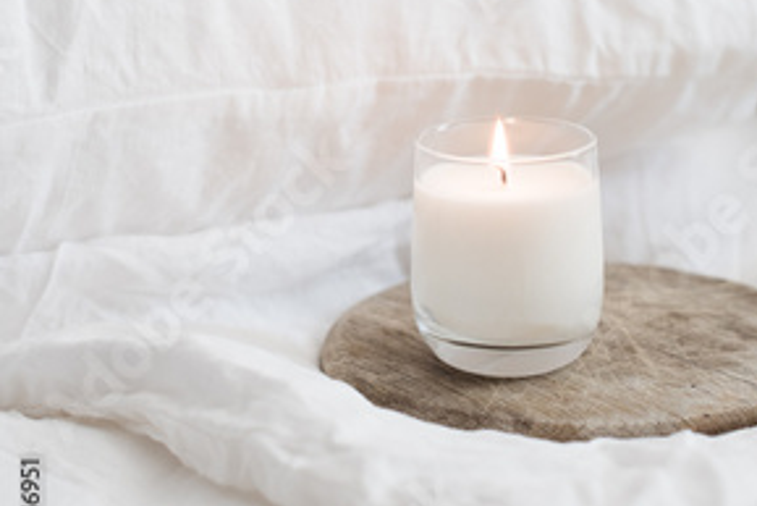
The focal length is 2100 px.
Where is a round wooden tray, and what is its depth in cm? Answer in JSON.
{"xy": [622, 365], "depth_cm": 84.5}
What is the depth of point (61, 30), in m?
0.839
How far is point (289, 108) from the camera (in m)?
0.885
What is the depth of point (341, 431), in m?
0.735
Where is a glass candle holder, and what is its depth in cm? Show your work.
Location: (506, 245)
Edge pixels: (509, 119), (509, 376)
Apparent size = 376 - 119 = 257 px
Real size ≈ 10.3 cm
Distance = focal length · real size / apparent size = 2100 · 10.3 / 257 = 84.2 cm
